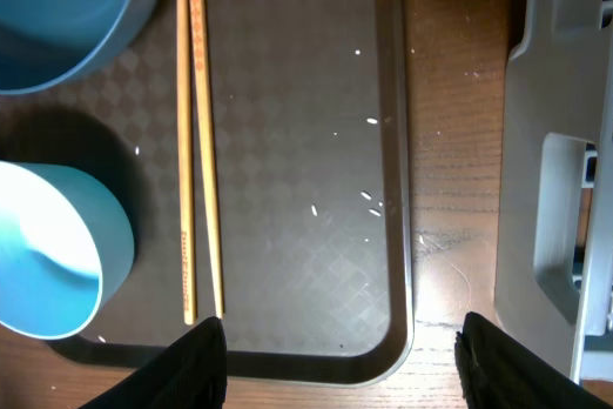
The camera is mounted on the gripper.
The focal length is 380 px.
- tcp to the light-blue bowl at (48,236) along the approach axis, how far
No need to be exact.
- 18 cm
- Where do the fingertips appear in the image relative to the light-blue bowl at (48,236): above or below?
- below
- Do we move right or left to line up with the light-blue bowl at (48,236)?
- left
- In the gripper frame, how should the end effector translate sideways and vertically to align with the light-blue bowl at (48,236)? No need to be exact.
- 22 cm to the left, 6 cm down
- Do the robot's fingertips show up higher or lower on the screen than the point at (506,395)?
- higher
